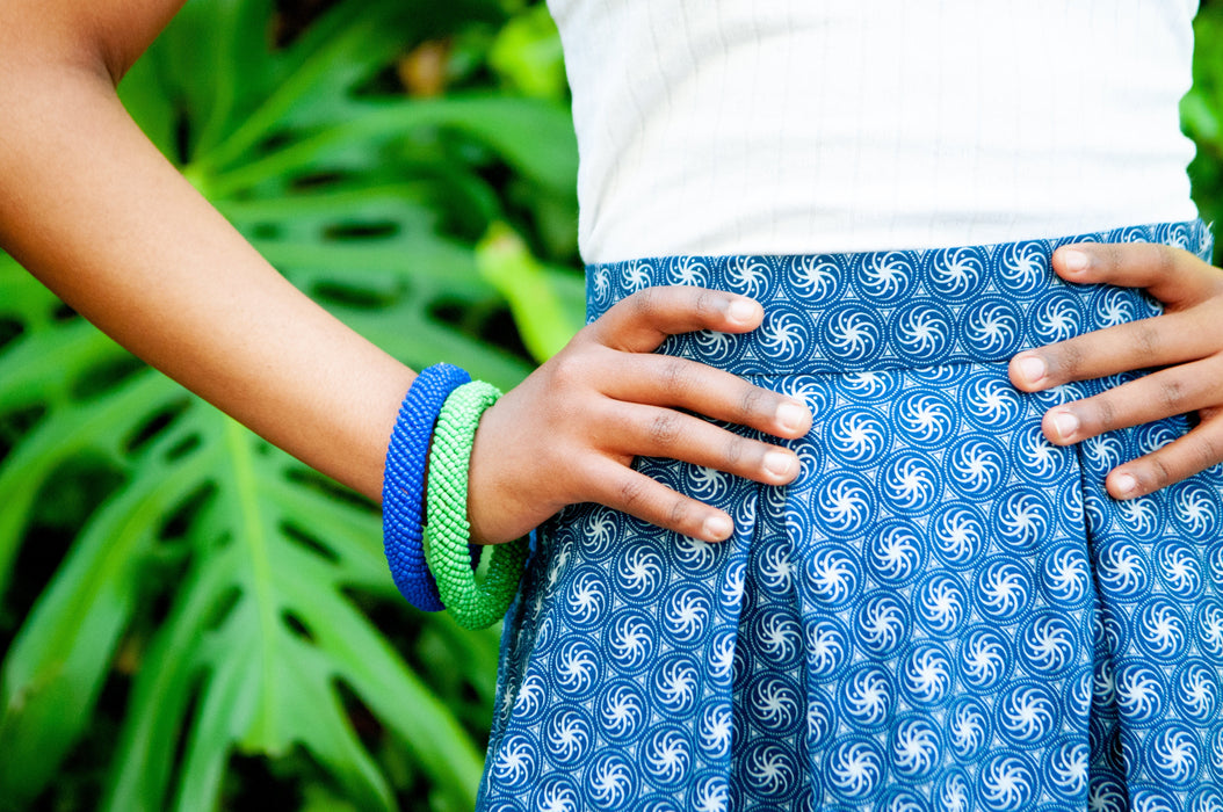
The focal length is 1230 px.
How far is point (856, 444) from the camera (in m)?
0.40
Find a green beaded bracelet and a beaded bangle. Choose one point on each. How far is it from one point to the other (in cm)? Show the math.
Green beaded bracelet: pixel (454, 517), depth ≈ 44.2 cm
Beaded bangle: pixel (412, 483), depth ≈ 44.4 cm
Offset across the image ≈ 2.0 cm
Depth offset = 44.4 - 44.2 = 0.2 cm
Straight-line distance = √(offset across the image² + depth offset²) = √(2.0² + 0.2²) = 2.0 cm
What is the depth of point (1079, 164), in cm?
41.4
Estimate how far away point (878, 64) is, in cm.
40.8
